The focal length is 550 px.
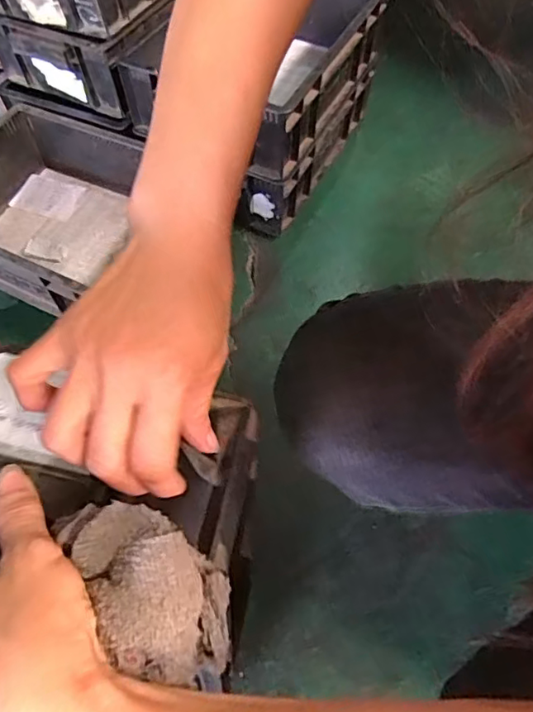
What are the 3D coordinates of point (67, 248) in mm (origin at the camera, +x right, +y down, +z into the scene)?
(-294, -164, 770)

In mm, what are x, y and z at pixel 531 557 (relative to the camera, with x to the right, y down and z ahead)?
(255, 187, 580)

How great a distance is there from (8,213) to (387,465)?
2.384 feet

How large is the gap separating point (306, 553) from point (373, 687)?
0.12 m

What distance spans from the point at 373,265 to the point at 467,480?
1.542 ft

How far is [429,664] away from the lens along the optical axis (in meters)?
0.55

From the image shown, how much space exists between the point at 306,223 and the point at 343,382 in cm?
50.4

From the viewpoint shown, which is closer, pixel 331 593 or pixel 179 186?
pixel 179 186

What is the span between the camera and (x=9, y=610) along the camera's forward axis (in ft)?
0.64

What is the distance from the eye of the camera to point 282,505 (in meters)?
0.61

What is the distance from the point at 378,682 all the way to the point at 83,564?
41.5 centimetres

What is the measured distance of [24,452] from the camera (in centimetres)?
29.8

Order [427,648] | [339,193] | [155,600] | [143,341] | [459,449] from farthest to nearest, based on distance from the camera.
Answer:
[339,193] > [427,648] > [459,449] > [143,341] > [155,600]

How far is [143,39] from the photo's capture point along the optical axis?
26.13 inches

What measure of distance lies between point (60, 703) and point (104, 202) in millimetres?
751

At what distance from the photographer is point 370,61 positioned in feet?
2.65

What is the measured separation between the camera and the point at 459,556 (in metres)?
0.59

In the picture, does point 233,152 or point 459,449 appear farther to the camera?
point 459,449

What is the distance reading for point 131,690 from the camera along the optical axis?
0.19m

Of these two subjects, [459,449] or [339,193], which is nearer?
[459,449]

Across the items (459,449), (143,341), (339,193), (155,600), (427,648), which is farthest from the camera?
(339,193)

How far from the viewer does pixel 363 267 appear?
2.510 feet

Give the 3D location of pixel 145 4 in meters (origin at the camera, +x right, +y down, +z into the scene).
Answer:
(-0.162, -0.468, 0.657)
